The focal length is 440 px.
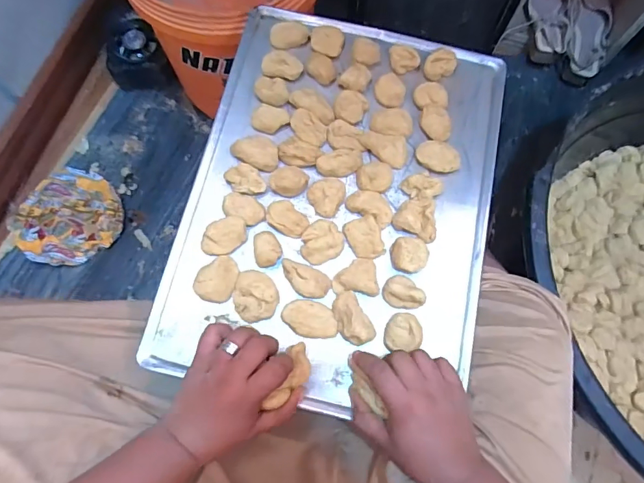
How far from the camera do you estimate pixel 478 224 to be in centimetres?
49.2

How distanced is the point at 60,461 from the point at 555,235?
0.824 m

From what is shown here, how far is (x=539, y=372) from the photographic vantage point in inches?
17.76

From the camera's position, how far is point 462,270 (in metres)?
0.479

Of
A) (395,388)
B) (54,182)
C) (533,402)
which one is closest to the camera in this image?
(395,388)

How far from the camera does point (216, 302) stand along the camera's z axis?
0.457 m

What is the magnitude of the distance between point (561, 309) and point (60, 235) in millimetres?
822

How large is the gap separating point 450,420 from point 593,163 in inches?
26.99

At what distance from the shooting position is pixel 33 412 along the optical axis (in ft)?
1.246

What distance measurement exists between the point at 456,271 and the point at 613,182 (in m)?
0.532

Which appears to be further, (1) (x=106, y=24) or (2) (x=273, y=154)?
(1) (x=106, y=24)

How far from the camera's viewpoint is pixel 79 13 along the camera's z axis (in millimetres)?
827

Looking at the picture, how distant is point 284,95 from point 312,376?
1.048ft

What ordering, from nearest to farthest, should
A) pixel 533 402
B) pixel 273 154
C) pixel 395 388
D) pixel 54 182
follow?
pixel 395 388 → pixel 533 402 → pixel 273 154 → pixel 54 182

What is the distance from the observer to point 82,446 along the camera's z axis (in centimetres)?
38.8

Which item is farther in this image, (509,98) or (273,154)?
(509,98)

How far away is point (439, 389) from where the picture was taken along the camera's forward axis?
0.392 m

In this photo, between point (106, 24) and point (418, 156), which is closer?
point (418, 156)

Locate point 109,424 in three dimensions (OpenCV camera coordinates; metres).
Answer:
(-0.200, 0.172, 0.413)

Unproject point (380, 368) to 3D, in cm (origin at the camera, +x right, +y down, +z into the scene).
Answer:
(5.1, 11.2, 38.9)

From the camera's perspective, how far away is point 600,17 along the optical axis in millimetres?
926

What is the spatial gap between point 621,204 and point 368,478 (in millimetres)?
710

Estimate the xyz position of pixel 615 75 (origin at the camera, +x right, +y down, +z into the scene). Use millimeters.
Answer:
(440, -249, 660)
